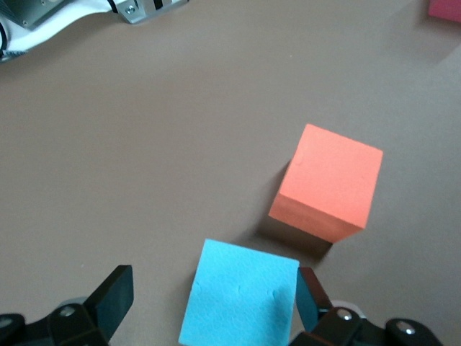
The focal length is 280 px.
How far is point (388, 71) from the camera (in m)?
0.310
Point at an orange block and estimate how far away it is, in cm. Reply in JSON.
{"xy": [324, 197], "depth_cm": 18.7}
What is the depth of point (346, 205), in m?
0.185
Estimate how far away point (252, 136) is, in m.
0.275
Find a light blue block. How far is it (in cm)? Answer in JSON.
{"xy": [240, 305], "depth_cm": 15.9}
